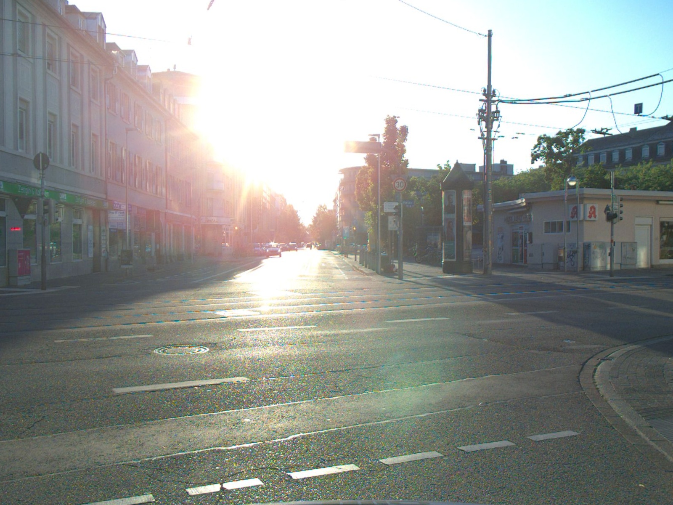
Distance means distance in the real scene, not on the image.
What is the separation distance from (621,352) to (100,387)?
6.95 meters

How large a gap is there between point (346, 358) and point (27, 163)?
22868 millimetres

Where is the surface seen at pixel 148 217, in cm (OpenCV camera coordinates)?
(-1101, -195, 3979)

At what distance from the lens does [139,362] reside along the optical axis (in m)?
8.54

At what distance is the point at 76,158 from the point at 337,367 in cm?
2900

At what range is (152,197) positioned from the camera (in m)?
48.4

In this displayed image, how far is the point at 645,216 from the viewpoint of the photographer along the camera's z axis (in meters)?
36.9

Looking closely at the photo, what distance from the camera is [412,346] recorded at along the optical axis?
995 cm

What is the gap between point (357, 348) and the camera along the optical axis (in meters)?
9.82

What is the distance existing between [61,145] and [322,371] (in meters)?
26.8

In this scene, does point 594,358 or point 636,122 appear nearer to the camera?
point 594,358

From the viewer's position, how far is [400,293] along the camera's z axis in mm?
19221

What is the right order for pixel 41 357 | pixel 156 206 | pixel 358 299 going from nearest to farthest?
pixel 41 357
pixel 358 299
pixel 156 206

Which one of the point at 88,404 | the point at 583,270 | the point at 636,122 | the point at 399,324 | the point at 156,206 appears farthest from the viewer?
the point at 156,206

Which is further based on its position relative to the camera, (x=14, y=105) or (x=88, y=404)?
(x=14, y=105)

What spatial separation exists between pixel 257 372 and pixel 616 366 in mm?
4459

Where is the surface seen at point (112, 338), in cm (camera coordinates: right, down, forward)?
(-355, 129, 1079)

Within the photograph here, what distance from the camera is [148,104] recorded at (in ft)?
155

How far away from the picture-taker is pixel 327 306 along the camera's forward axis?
52.0 ft

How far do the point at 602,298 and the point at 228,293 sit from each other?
10339 millimetres

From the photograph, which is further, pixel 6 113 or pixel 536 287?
pixel 6 113

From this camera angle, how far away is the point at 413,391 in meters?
7.09

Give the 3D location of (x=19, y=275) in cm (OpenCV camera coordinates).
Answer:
(-1201, 82, 2581)
